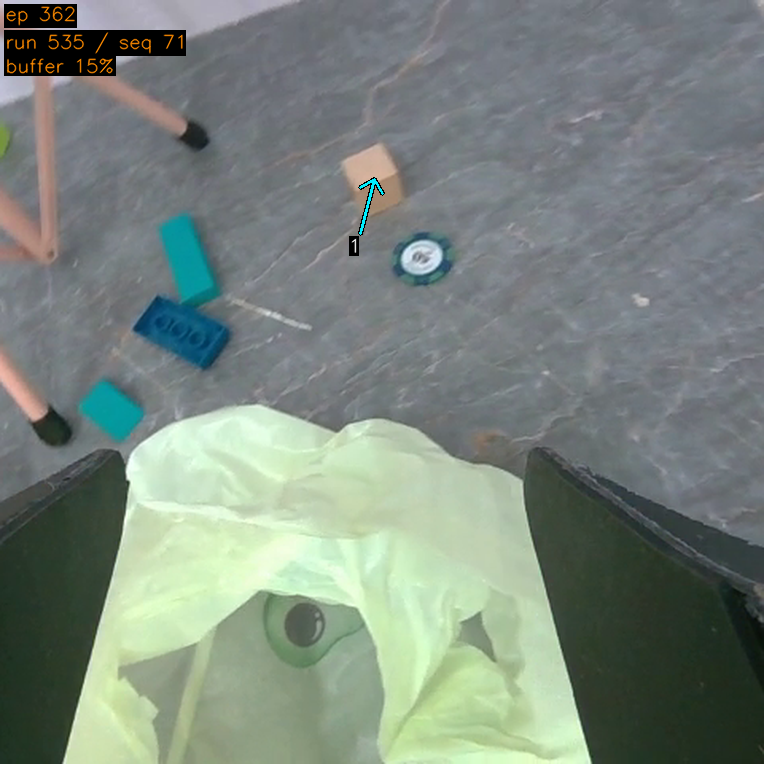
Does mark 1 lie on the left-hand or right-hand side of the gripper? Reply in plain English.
With the gripper as reference, mark 1 sits to the right.

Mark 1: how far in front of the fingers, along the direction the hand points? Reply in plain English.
Looking down the gripper's axis, the fingertips are behind mark 1 by 307 mm.

